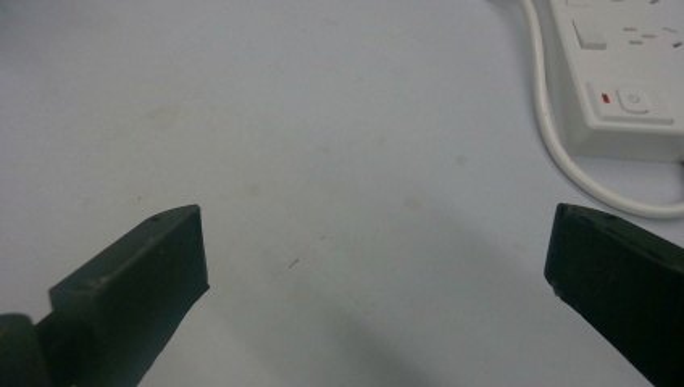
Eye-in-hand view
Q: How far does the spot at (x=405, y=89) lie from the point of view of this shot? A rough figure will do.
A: Around 23 cm.
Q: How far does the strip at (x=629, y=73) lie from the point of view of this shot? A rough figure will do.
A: Around 20 cm.
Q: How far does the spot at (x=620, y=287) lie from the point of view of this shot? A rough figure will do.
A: Around 7 cm.
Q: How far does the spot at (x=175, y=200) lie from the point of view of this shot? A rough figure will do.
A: Around 20 cm.
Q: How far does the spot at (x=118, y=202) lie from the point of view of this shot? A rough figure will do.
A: Around 20 cm.
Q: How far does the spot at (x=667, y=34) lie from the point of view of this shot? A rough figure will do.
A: Around 22 cm.
